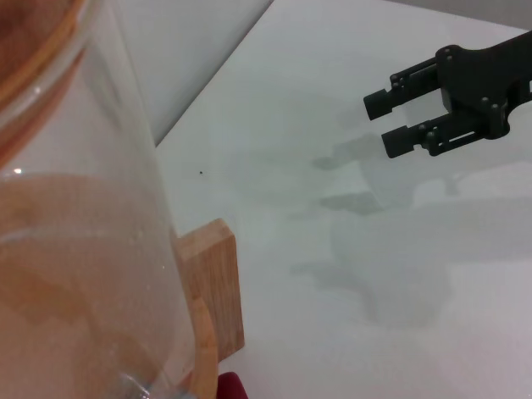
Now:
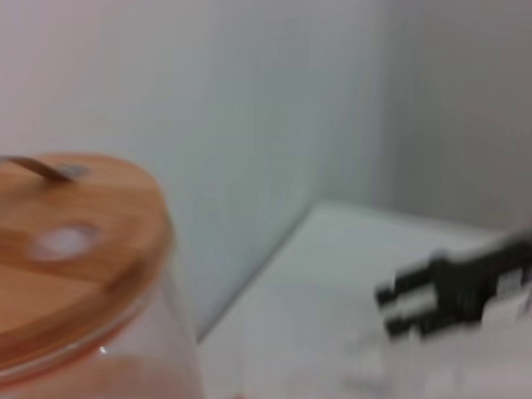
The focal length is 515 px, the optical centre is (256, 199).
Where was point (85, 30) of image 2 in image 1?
out of view
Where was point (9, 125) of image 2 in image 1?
out of view
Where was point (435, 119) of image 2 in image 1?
out of view
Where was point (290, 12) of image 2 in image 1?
out of view
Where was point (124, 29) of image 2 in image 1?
out of view
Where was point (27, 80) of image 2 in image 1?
out of view
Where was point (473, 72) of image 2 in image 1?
out of view
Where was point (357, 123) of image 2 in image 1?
out of view
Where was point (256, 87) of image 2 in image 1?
out of view
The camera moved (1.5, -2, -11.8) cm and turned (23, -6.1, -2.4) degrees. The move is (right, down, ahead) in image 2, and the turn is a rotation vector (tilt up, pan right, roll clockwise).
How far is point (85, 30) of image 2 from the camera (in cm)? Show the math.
Match in image 1: out of view, so can't triangulate
Depth by eye: about 38.5 cm
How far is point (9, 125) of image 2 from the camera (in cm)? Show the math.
Match in image 1: out of view, so can't triangulate
Depth by eye: about 34.7 cm
